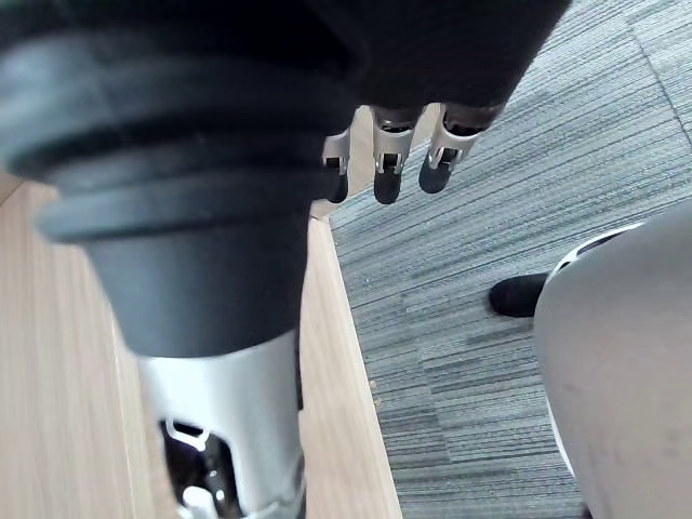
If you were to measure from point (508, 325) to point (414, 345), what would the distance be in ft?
0.545

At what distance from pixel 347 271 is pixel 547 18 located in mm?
646

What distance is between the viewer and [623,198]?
1.615 ft

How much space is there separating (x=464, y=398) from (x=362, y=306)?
251 mm

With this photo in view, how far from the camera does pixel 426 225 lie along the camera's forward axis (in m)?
0.633

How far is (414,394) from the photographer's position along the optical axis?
1.998 feet

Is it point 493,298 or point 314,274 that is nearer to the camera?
point 493,298

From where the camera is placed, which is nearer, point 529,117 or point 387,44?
point 387,44

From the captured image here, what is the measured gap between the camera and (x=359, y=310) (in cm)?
68.2

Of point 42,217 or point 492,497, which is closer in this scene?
point 42,217

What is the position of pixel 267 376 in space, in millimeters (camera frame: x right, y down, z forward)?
(-13, 19, 60)

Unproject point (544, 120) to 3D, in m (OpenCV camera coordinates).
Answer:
(0.355, -0.262, 0.556)

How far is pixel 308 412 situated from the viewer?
59.8cm

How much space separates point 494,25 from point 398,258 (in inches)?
23.64

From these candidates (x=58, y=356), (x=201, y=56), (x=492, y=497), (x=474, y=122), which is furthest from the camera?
(x=492, y=497)

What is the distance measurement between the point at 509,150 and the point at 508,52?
0.599 m

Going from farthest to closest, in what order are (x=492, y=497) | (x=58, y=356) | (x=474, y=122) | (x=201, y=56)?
(x=492, y=497) > (x=58, y=356) > (x=474, y=122) > (x=201, y=56)

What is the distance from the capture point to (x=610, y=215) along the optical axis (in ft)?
1.634

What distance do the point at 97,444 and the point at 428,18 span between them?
0.399 m

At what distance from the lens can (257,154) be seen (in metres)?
0.050

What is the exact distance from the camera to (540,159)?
21.75 inches

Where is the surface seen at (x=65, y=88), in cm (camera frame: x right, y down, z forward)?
(-3.5, -2.4, 4.1)

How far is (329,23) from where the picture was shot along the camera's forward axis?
1.98 inches
